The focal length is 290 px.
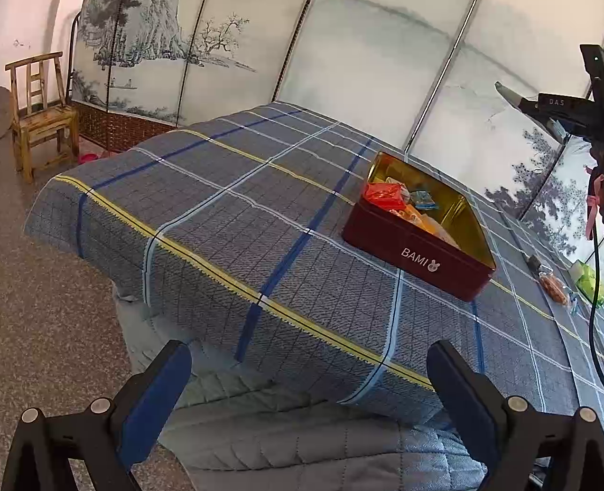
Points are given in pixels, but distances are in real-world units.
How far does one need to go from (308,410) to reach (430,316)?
0.543 ft

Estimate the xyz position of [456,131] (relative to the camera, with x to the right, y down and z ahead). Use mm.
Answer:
(503, -381, 816)

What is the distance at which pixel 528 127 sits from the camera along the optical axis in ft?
2.292

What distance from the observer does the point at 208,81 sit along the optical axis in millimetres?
1045

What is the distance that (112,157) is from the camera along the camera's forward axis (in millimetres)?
293

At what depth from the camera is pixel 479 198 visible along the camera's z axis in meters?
0.714

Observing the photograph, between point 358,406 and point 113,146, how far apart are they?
5.760 feet

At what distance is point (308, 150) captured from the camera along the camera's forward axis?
0.495 metres

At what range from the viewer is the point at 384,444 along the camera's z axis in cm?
21.0

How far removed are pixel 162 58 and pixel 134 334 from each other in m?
1.266

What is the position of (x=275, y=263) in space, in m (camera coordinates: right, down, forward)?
(-0.022, 0.015, 0.244)

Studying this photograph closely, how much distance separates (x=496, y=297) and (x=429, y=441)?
0.222 metres

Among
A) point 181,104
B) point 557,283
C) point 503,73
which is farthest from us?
point 181,104

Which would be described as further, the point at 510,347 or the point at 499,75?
the point at 499,75

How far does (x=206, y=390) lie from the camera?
0.410 m

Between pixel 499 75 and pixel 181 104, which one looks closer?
pixel 499 75

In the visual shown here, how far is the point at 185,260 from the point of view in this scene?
0.218 meters

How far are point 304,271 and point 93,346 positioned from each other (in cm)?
79.6

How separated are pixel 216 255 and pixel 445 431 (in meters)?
0.274

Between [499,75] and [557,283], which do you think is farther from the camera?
[499,75]

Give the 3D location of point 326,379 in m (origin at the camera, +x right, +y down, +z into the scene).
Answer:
(0.019, 0.107, 0.217)

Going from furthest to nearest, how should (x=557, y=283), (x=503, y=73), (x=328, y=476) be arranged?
(x=503, y=73), (x=557, y=283), (x=328, y=476)

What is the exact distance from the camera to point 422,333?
0.235 meters
